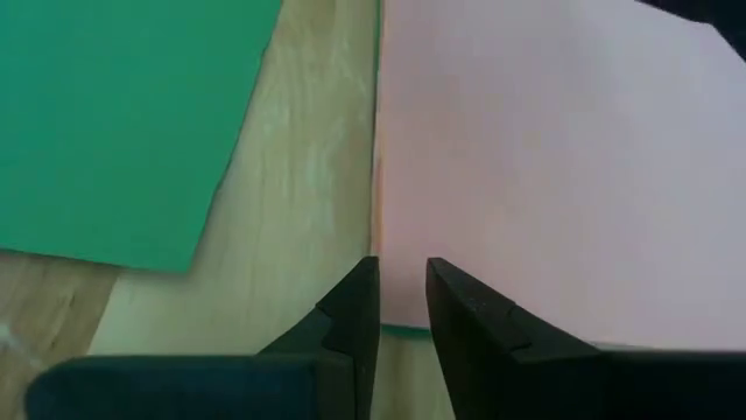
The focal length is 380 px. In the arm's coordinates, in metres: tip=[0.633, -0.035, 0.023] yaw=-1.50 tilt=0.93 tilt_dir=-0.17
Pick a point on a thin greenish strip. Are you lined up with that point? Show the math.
Thin greenish strip: pixel (401, 333)
Where the gripper would land if lowered straight down: (387, 296)
Error right in the image ≈ 0.005 m
Error up in the image ≈ -0.011 m
Image right, in the arm's axes = (cos(yaw), sin(yaw)) = (cos(-1.50), sin(-1.50)) = (0.071, -0.997)
Image up, in the arm's axes = (-sin(yaw), cos(yaw)) = (0.997, 0.071)
Move = error right * image right + error up * image up = 0.005 * (0.071, -0.997) + (-0.011) * (0.997, 0.071) = (-0.011, -0.006) m
Goal = tip + move = (0.633, -0.035) + (-0.011, -0.006) = (0.622, -0.041) m
Distance to move = sqrt((-0.011)^2 + (-0.006)^2) = 0.013 m
Lined up (within 0.02 m)? 0.013 < 0.02, so yes
